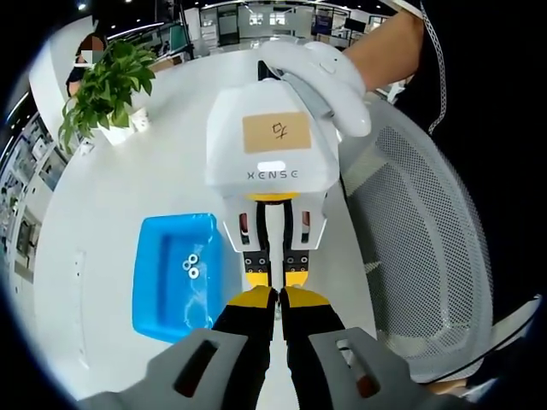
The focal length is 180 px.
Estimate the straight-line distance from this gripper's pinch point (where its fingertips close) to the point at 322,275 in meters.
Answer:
0.136

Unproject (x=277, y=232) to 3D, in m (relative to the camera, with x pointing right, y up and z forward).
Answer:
(0.000, -0.040, 0.265)

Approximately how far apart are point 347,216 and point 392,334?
20.8cm

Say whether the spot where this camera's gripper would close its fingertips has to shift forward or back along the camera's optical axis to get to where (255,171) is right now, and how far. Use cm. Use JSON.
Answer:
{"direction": "back", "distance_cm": 4.7}

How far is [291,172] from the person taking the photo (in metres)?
0.069

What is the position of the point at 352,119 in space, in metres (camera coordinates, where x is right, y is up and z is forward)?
(0.032, 0.037, 0.066)

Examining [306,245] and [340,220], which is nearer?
[306,245]

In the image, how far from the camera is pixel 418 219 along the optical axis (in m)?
0.201

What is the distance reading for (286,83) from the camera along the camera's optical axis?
6.6cm

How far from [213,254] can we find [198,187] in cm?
14.8

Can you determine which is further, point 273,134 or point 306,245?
point 306,245

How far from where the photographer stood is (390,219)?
9.81 inches

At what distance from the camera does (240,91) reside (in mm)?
70

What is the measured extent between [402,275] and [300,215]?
0.198 m

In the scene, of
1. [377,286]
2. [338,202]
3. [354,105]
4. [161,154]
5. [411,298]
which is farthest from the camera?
[161,154]

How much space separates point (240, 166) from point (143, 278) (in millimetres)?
236

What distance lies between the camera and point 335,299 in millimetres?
213

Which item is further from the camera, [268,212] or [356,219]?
[356,219]

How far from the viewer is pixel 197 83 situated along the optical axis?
62.0 cm

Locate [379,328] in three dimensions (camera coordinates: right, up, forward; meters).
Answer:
(0.160, -0.191, 0.199)

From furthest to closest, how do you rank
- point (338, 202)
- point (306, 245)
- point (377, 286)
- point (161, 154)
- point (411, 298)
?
1. point (161, 154)
2. point (338, 202)
3. point (377, 286)
4. point (411, 298)
5. point (306, 245)

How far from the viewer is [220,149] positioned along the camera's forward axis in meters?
0.069

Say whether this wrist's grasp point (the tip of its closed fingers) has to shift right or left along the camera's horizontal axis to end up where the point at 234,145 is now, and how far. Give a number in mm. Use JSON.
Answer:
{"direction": "left", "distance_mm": 20}

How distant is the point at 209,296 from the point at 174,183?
0.239 metres

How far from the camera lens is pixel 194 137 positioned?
1.280 ft

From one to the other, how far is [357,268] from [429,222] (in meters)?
0.126

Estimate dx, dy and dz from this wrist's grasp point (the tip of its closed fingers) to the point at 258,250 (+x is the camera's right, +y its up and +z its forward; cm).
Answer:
(-1.9, 2.1, 3.4)
